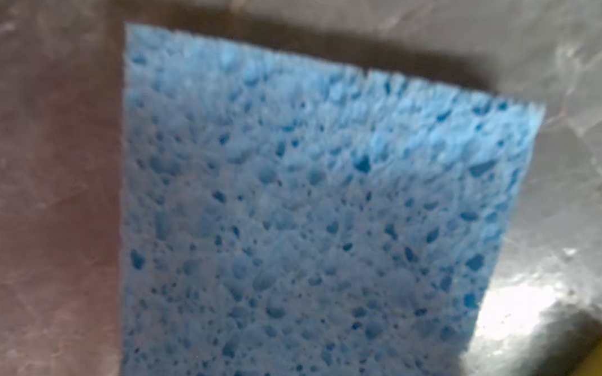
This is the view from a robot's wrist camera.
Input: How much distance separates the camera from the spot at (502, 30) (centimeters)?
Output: Around 8.1cm.
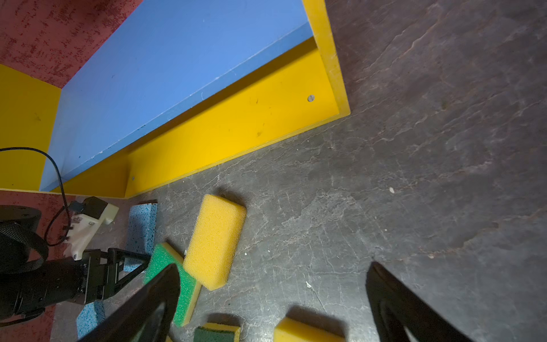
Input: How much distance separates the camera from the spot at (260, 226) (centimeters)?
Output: Around 27.5cm.
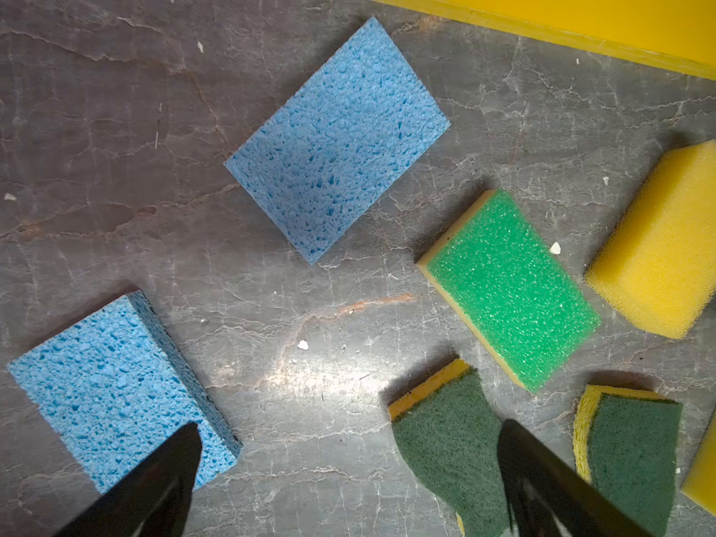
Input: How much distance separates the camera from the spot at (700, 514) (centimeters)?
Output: Around 26.9cm.
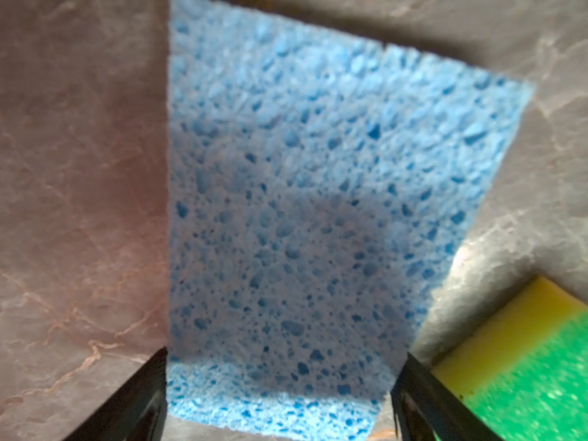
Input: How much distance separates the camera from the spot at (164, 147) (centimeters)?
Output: Around 6.9cm.
